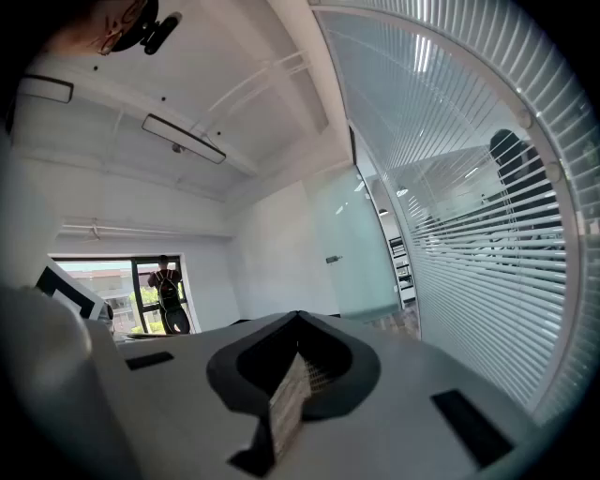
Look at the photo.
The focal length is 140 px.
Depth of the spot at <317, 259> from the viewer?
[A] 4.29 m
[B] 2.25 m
B
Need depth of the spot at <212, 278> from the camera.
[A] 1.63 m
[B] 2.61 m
B
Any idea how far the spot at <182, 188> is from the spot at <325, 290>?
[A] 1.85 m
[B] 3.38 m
B
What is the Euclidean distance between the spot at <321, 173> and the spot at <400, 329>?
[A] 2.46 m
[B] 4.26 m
A
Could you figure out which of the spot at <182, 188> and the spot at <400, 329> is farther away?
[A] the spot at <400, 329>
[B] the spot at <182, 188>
B
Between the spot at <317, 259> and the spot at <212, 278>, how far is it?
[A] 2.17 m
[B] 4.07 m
A
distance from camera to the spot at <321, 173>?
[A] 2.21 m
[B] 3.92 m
A
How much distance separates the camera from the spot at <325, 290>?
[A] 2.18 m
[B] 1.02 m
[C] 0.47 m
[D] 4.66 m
A
